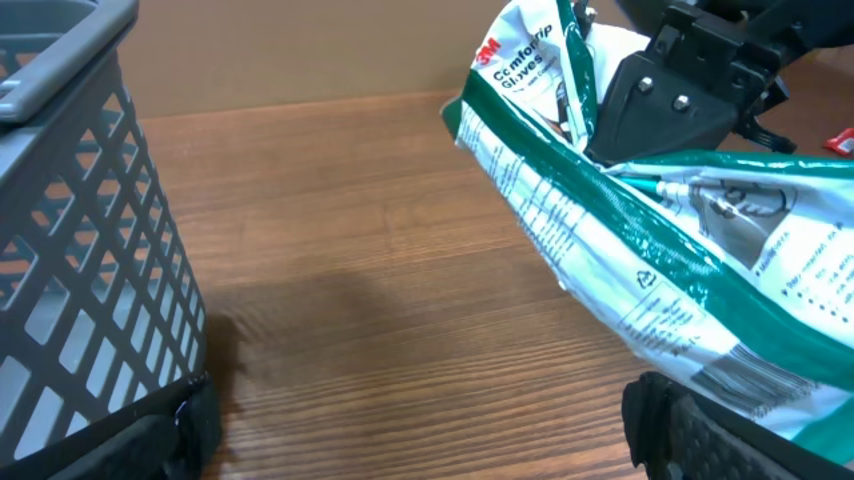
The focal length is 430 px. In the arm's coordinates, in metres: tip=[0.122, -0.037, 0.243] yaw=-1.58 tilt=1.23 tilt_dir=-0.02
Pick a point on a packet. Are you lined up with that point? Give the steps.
Packet: at (641, 254)
Going straight down, the gripper lands: below the picture
Gap right in the picture ~ 0.097 m
Gap up in the picture ~ 0.090 m
Picture right, in the arm's axes = (cos(yaw), sin(yaw)) = (cos(-1.58), sin(-1.58)) = (-0.009, -1.000)
Picture up, in the arm's axes = (-sin(yaw), cos(yaw)) = (1.000, -0.009)
Move = gap right * picture right + gap up * picture up = 0.097 * (-0.009, -1.000) + 0.090 * (1.000, -0.009) = (0.089, -0.098) m
Target = tip + move = (0.122, -0.037) + (0.089, -0.098) = (0.211, -0.135) m
Length of the move = sqrt(0.089**2 + (-0.098)**2) = 0.132 m
Lined up (within 0.02 m)? 0.132 >= 0.02, so no
